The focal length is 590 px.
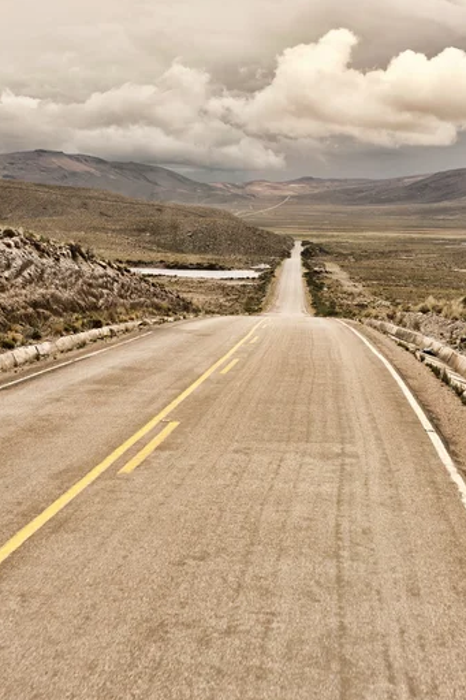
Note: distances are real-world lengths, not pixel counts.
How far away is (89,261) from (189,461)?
2322 cm

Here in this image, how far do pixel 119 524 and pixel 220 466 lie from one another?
5.83 feet

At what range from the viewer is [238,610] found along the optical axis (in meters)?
4.08

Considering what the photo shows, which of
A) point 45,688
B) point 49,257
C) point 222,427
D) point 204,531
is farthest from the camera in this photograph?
point 49,257

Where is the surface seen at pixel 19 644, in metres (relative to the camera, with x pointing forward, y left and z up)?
(3.74, 1.33, -1.83)

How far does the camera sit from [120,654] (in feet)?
12.0

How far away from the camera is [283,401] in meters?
10.3

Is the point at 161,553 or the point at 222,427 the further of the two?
the point at 222,427

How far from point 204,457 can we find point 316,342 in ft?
39.9

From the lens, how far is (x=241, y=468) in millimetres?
6900

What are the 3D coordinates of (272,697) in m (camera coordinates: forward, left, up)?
(3.30, -0.22, -1.92)

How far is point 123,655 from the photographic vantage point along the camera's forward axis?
364cm

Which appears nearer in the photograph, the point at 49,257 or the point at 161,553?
the point at 161,553

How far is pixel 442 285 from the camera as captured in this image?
7501 cm

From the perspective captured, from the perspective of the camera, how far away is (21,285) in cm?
2169

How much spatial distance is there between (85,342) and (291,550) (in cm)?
1512

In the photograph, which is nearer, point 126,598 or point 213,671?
point 213,671

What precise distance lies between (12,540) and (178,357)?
10.4 meters

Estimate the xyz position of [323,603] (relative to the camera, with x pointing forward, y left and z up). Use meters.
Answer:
(4.18, -0.64, -1.78)

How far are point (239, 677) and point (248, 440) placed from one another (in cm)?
458

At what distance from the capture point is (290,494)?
20.1ft

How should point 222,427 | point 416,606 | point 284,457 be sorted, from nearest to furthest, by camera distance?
point 416,606 < point 284,457 < point 222,427

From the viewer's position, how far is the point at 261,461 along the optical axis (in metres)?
7.15
